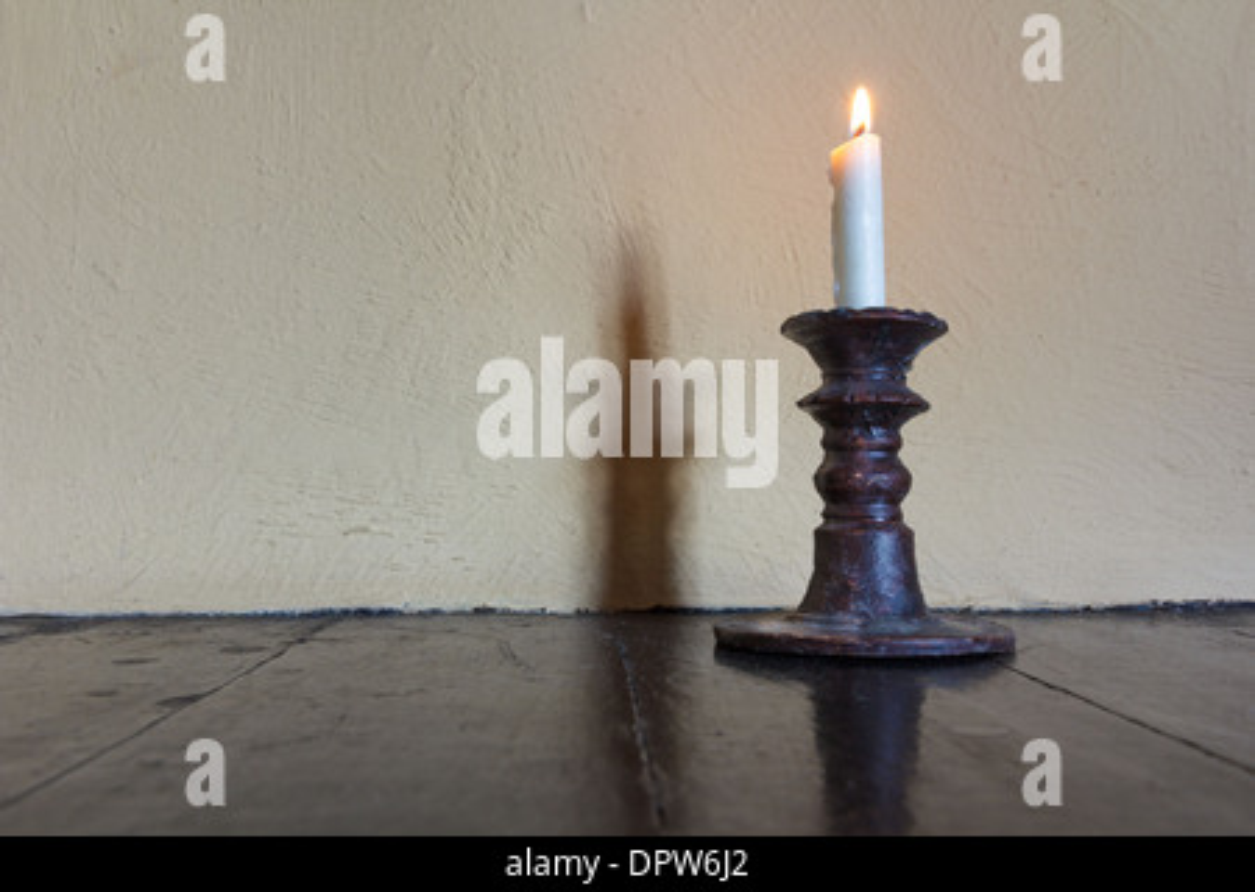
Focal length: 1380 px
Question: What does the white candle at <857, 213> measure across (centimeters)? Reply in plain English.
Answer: Measured across, the white candle at <857, 213> comes to 2.1 cm.

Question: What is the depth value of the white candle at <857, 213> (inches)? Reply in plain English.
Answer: The white candle at <857, 213> appears at a camera distance of 22.8 in.

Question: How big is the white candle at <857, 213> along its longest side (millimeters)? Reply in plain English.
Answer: From one end to the other, the white candle at <857, 213> is roughly 93 mm.

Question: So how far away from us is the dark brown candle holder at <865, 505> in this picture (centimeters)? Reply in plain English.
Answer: The camera is separated from the dark brown candle holder at <865, 505> by 57.9 cm.

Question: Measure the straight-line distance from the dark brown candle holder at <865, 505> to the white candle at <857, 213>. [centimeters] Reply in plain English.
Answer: The real-world distance between the dark brown candle holder at <865, 505> and the white candle at <857, 213> is approximately 12.3 cm.

